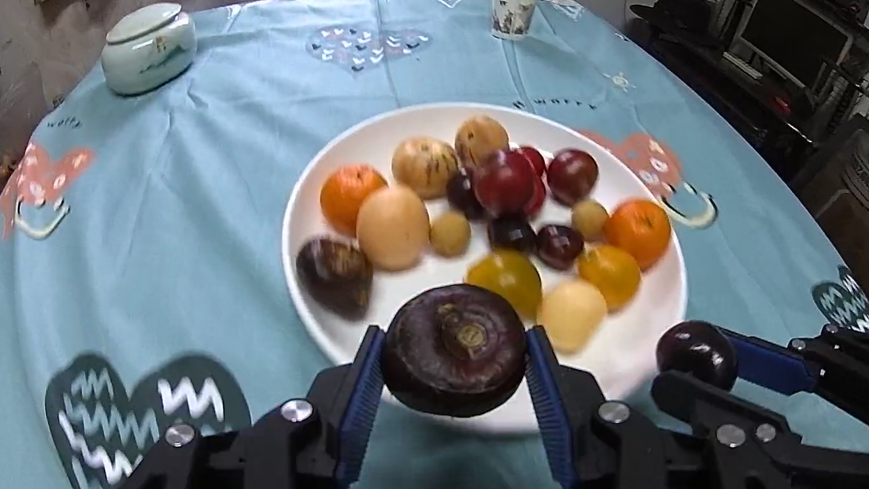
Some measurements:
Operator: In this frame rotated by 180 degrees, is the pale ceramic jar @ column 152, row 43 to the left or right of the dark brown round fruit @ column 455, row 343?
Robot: right
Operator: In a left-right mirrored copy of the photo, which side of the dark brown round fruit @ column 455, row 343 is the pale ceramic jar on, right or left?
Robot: right
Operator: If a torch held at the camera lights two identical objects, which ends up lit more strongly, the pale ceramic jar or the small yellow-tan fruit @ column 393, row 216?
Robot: the small yellow-tan fruit
